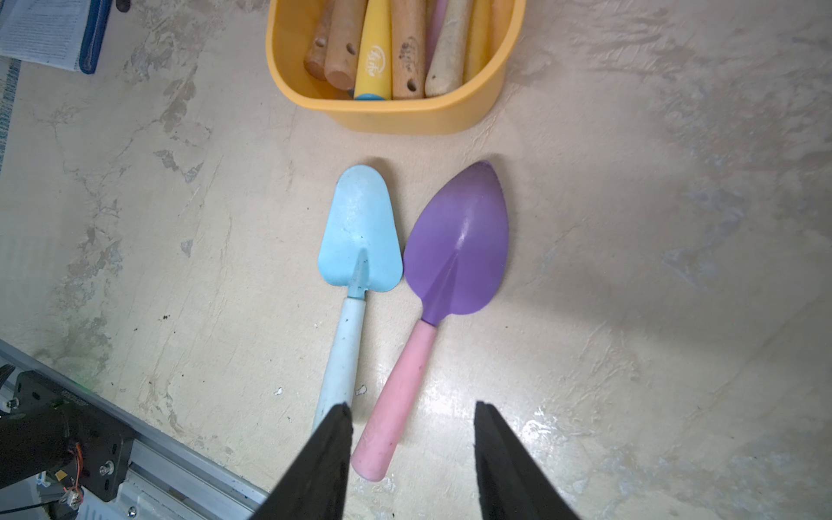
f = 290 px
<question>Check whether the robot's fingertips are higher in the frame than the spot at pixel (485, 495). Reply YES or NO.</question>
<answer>YES</answer>
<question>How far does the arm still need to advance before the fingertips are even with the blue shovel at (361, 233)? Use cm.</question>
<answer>~16.2 centimetres</answer>
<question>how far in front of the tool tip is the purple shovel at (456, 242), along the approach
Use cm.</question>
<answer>~13.7 centimetres</answer>
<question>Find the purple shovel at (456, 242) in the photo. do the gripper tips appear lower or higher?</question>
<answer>lower</answer>
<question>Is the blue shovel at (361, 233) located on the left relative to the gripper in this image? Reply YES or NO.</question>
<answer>YES</answer>
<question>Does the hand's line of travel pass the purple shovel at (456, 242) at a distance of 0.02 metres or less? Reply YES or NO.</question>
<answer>NO</answer>
